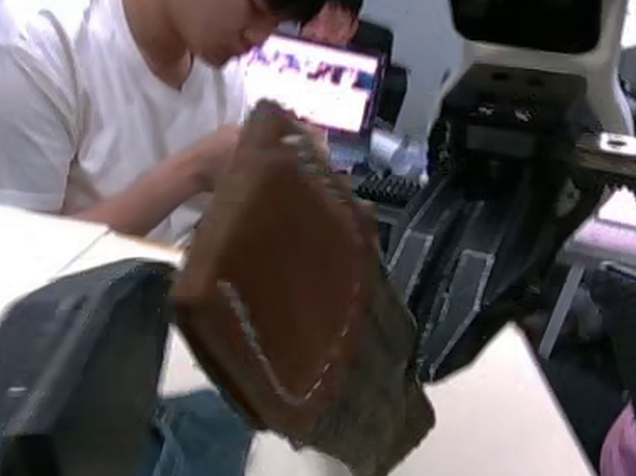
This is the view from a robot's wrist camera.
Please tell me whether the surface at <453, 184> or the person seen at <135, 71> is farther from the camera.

person seen at <135, 71>

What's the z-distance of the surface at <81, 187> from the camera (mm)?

873

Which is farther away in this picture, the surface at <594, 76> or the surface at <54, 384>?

surface at <594, 76>

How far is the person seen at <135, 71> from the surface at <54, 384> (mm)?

844

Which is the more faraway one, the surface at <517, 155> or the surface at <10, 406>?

surface at <517, 155>

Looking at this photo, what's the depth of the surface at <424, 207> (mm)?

186

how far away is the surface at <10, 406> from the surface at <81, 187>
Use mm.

862

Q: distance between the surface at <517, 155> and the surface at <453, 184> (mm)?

20

